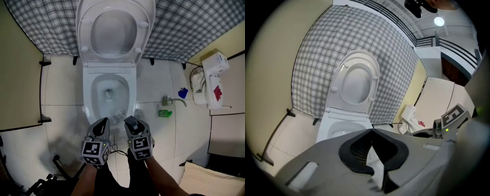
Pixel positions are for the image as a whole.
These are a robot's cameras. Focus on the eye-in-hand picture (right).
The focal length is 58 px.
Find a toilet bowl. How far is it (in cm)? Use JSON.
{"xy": [337, 129], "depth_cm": 36.9}
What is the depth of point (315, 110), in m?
0.607
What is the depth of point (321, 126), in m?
0.254
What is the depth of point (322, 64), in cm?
48.5
